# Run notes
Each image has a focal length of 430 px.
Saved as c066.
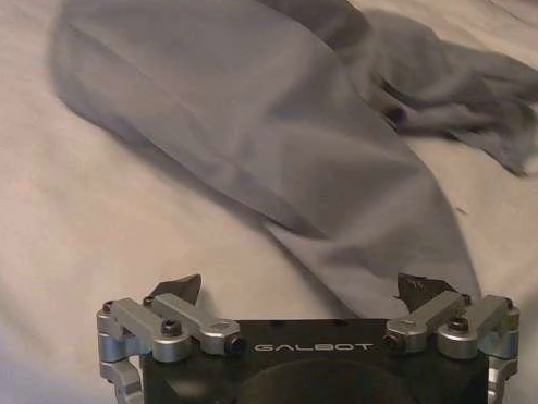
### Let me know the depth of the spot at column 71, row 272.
About 213 mm.

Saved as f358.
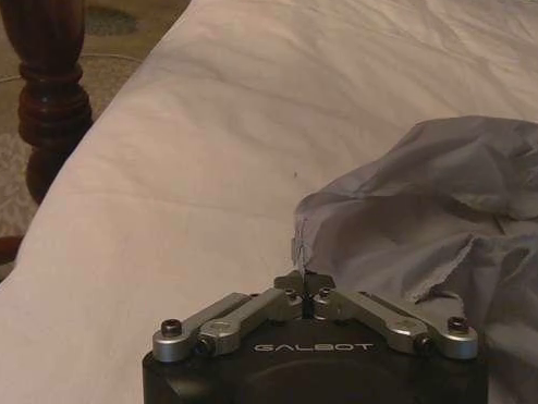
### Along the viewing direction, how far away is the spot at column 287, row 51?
About 559 mm.

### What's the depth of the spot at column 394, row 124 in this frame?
About 491 mm.

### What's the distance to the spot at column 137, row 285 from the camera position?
About 245 mm.

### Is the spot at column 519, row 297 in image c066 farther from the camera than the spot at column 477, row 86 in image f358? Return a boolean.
False

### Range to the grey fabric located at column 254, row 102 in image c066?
About 283 mm.

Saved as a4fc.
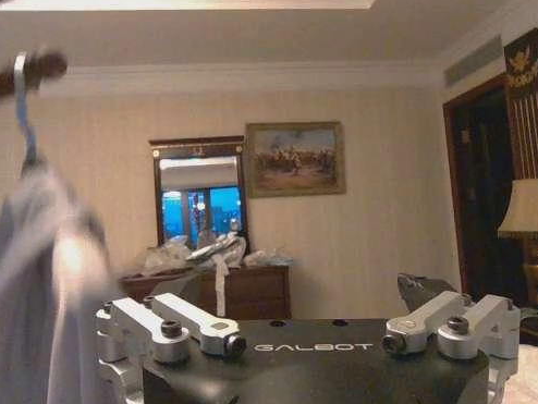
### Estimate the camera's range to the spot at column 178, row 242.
About 3318 mm.

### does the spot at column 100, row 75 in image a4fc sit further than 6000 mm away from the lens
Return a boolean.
False

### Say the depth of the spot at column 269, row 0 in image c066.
About 358 mm.

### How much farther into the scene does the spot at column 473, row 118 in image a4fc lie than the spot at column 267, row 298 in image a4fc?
About 627 mm.

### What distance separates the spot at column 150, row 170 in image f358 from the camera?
About 323 mm.

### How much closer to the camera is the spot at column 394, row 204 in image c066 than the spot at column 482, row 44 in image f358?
545 mm.

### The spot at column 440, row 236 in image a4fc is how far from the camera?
About 3777 mm.

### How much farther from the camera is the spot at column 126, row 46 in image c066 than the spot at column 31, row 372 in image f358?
111 mm.

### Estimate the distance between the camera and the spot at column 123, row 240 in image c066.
About 235 mm.

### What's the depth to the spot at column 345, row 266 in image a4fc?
About 3657 mm.

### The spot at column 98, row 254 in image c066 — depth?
About 224 mm.

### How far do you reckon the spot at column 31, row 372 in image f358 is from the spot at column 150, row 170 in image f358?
About 161 mm.

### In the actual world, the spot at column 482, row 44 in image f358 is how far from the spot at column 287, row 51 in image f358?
About 481 mm.

